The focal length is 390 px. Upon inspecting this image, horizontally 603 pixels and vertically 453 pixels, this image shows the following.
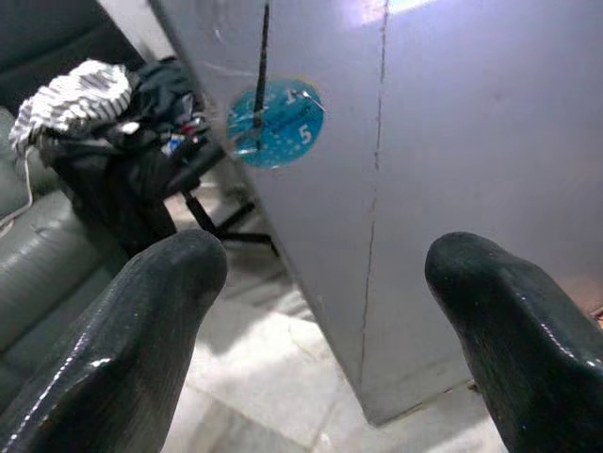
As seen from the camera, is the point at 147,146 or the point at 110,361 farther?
the point at 147,146

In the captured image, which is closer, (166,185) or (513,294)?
(513,294)

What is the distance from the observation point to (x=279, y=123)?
299 millimetres

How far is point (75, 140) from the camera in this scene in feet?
2.806

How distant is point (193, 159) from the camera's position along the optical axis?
975 millimetres

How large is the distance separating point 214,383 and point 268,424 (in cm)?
20.9

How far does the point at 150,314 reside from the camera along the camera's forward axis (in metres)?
0.066

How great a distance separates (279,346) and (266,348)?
0.039 m

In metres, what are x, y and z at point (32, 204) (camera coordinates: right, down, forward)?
(-0.750, -0.063, 1.056)

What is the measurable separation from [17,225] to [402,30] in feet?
3.429

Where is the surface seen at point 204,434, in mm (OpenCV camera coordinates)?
(-241, 499, 926)

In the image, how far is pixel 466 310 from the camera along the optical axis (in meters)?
0.084

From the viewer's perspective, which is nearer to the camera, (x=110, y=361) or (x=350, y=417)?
(x=110, y=361)

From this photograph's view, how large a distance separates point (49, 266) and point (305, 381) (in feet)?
2.234

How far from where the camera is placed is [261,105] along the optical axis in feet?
0.946

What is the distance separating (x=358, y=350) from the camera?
0.462 m

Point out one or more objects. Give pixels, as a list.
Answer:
- round blue sticker [274,124]

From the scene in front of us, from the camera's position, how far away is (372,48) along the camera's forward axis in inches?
11.63
